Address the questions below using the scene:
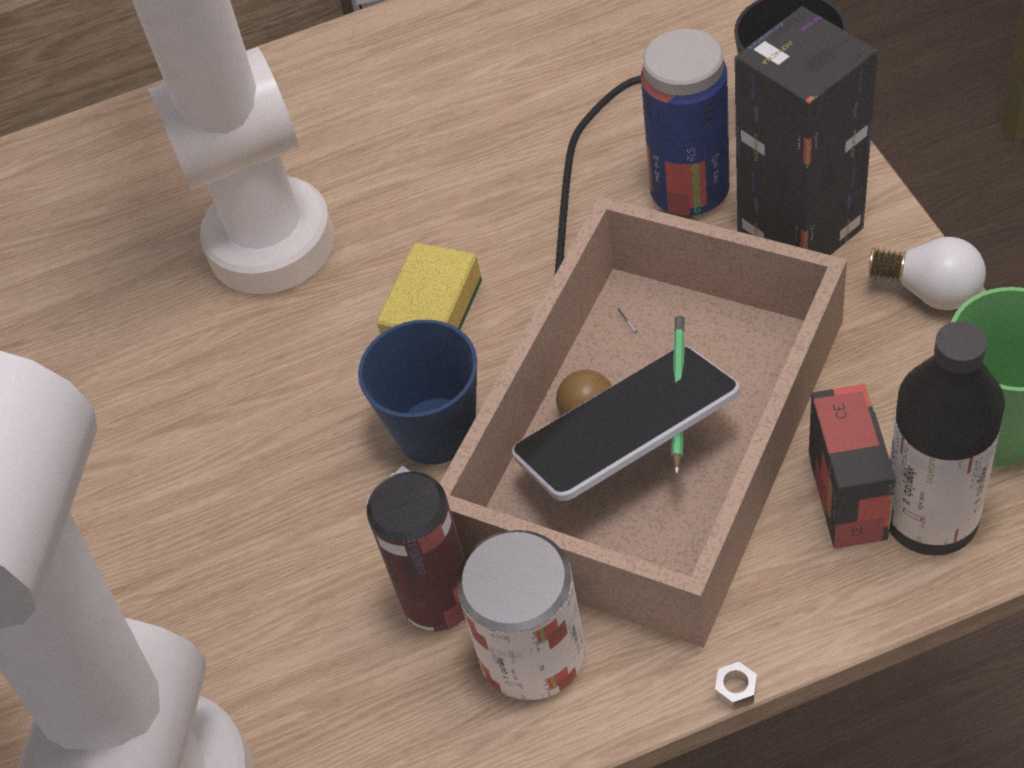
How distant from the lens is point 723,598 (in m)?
1.10

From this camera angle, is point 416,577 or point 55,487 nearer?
point 55,487

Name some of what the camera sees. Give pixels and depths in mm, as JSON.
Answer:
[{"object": "bulb", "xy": [934, 271], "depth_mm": 1191}]

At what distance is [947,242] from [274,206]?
0.53 m

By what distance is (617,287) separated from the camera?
1278 mm

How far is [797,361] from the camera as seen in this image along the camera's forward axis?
3.691 ft

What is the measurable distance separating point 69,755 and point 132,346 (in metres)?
0.46

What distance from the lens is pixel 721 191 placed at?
51.27 inches

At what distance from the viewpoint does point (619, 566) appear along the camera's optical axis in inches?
41.20

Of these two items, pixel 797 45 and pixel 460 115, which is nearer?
pixel 797 45

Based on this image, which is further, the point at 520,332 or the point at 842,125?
the point at 520,332

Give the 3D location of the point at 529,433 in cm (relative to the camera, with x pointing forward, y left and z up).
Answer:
(120.5, -1.3, -3.8)

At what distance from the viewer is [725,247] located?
1206mm

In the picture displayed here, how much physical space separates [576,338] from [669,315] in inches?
2.99

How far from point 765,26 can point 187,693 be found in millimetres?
720

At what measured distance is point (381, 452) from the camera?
1.22 metres

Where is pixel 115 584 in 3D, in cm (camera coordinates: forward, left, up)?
(117.6, 29.4, -14.9)

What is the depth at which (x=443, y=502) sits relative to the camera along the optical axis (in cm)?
102.5
